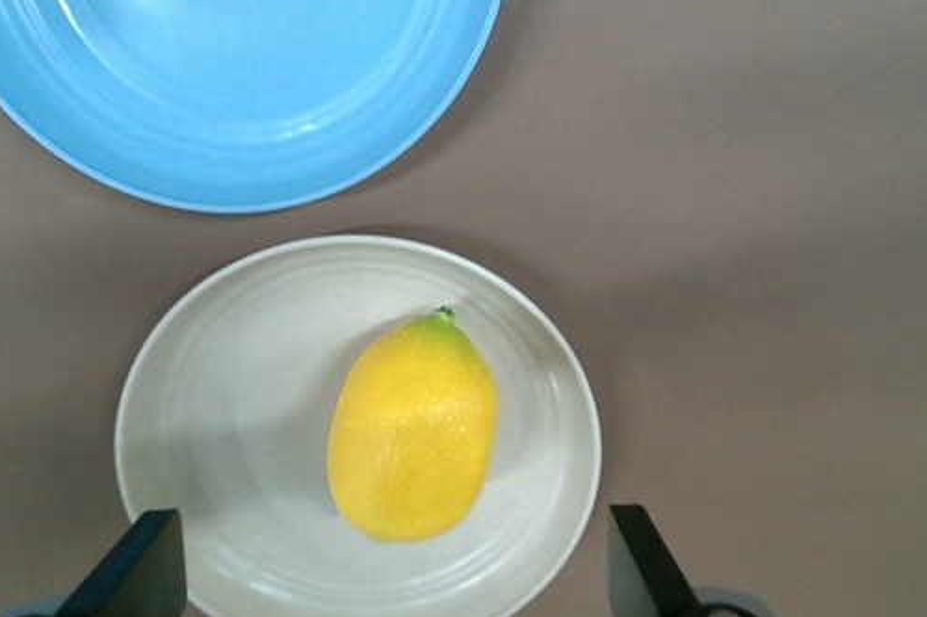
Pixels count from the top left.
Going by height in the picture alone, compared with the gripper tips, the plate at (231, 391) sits higher.
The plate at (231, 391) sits 154 mm from the gripper's fingertips.
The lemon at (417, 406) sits 86 mm from the gripper's fingertips.
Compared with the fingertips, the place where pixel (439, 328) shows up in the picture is higher.
